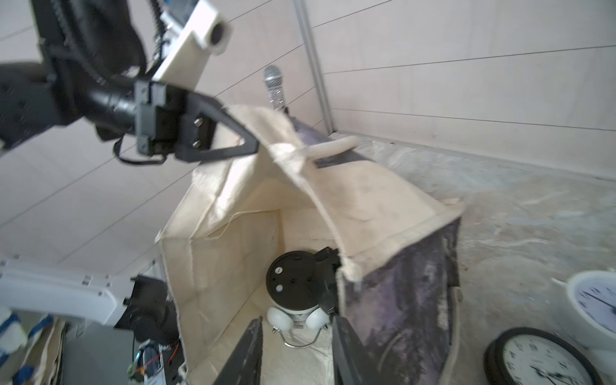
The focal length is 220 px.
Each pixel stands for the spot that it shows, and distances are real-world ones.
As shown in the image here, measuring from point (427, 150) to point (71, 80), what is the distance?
695mm

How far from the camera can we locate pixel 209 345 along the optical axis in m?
0.28

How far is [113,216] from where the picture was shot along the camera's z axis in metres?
0.61

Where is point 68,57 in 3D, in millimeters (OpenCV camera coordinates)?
(-215, -127, 201)

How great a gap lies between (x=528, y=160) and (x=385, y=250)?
0.53m

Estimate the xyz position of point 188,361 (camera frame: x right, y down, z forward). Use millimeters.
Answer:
(-125, 167, 243)

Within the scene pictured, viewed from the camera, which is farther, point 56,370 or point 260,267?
point 56,370

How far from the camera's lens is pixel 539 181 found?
419 mm

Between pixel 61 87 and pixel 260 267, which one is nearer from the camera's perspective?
pixel 61 87

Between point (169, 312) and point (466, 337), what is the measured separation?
1.676 feet

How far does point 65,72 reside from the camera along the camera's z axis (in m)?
0.21

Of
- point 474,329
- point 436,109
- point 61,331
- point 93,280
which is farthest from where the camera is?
point 61,331

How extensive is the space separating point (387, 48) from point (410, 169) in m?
0.29

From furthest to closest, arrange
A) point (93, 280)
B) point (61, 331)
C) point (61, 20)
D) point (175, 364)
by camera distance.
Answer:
point (61, 331) > point (175, 364) > point (93, 280) > point (61, 20)

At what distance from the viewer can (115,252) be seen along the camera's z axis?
0.65m

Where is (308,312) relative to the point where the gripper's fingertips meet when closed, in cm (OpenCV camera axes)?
(1.4, 11.7, 25.9)

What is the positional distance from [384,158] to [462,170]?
0.20 metres

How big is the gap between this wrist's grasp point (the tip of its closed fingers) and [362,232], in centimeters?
9.0

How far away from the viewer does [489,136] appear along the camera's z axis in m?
0.48

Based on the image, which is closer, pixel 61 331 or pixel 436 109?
pixel 436 109

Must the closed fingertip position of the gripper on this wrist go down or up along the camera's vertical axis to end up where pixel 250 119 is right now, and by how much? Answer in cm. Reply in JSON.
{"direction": "up", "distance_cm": 12.3}

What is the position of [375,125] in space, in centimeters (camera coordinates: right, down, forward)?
(24.7, -23.0, 69.9)

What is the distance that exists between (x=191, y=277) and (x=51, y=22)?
0.833 feet

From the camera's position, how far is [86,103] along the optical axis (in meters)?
0.22

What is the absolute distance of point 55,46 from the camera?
19.6 centimetres

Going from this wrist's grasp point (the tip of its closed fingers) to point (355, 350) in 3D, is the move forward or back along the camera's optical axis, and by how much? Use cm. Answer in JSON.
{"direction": "back", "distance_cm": 2.4}

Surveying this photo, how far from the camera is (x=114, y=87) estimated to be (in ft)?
0.71
